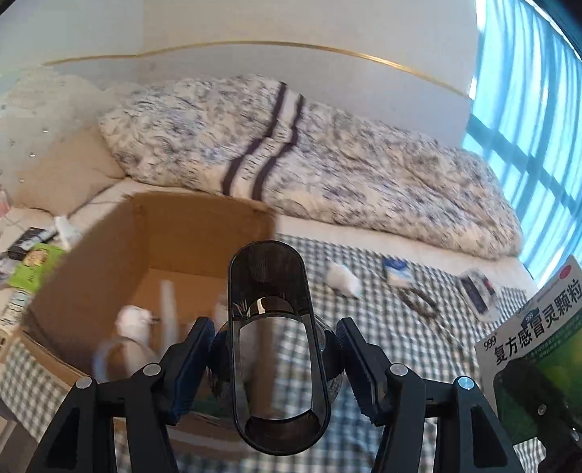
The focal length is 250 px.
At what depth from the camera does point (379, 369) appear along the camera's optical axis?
71mm

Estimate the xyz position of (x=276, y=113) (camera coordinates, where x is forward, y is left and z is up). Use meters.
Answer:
(0.790, 0.045, 0.433)

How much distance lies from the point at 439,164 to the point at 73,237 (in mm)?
1069

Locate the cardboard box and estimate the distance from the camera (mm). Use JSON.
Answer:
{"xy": [188, 241], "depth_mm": 336}

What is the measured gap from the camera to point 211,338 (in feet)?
0.328

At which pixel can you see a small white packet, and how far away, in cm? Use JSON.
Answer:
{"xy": [342, 278], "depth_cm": 37.7}

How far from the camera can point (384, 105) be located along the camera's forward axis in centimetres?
106.3

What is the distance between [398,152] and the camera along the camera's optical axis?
2.579 ft

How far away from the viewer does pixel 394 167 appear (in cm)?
78.2

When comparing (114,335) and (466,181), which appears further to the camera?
(466,181)

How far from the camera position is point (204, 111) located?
0.744 meters

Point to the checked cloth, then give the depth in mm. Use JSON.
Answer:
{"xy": [363, 304], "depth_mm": 377}

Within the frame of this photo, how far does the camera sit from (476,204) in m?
0.618

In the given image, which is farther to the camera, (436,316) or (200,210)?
(436,316)

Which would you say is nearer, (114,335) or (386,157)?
(114,335)

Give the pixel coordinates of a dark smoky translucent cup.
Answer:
(275, 345)

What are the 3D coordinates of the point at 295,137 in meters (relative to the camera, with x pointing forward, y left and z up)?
(0.807, -0.020, 0.343)

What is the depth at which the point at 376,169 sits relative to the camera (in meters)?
0.763

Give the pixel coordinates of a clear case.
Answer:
[480,292]

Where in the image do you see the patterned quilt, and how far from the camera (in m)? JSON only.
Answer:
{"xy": [324, 160], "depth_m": 0.784}

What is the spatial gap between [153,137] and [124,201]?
49.4 centimetres

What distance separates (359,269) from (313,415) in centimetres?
39.1

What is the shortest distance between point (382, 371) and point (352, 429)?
0.704ft
